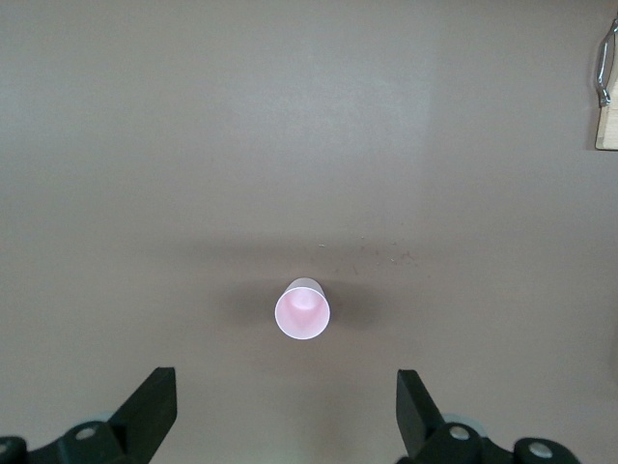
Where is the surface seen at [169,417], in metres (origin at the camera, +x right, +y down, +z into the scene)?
(-0.055, 0.070, 0.144)

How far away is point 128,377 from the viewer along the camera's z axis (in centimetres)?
63.3

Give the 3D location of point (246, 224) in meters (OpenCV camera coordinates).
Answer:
(-0.101, -0.018, 0.580)

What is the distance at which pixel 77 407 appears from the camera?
0.646m

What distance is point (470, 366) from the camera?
0.619 metres

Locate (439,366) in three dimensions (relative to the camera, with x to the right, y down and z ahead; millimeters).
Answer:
(212, 217, 619)

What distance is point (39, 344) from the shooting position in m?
0.625

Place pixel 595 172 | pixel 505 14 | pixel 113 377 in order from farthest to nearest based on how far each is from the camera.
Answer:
pixel 113 377
pixel 595 172
pixel 505 14

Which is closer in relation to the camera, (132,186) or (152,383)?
(152,383)

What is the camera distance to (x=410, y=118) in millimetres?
546

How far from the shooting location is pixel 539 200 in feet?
1.855

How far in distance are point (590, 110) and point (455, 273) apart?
30.4cm

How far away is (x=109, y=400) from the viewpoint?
0.642m

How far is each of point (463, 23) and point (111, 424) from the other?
606mm

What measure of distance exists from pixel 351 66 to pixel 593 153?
0.381 metres

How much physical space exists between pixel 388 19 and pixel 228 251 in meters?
0.411

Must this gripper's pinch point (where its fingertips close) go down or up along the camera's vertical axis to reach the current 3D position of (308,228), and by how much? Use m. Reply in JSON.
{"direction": "up", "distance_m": 0.074}

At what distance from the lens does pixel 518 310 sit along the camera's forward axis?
599 millimetres

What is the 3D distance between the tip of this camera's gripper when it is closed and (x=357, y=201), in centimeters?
43.0

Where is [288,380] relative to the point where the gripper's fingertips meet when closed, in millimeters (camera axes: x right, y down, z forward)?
(-30, 181, 465)

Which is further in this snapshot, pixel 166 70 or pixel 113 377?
pixel 113 377

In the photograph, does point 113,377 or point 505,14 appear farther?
point 113,377

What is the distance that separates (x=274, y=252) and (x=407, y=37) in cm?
36.8

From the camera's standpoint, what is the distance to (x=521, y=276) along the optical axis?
588 mm

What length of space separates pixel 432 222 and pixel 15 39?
2.178ft

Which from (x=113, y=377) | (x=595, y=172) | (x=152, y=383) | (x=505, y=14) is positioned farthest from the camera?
(x=113, y=377)

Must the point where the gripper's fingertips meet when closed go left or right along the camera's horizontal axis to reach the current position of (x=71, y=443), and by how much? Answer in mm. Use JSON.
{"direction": "left", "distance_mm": 55}
